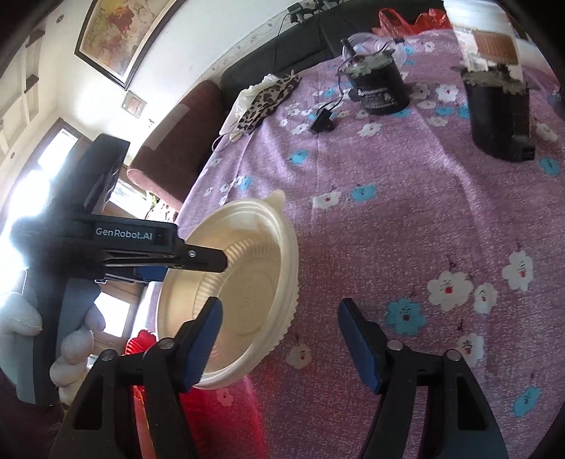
distance camera point column 259, row 371
[A] 0.088 m
[B] 0.136 m
[B]
Where along the depth axis is point column 113, row 213, counting from the camera?
[A] 0.674 m
[B] 2.308 m
[C] 1.247 m
[B]
Is point column 375, row 139 less than 0.3 m from the camera?
[A] Yes
[B] No
[A]
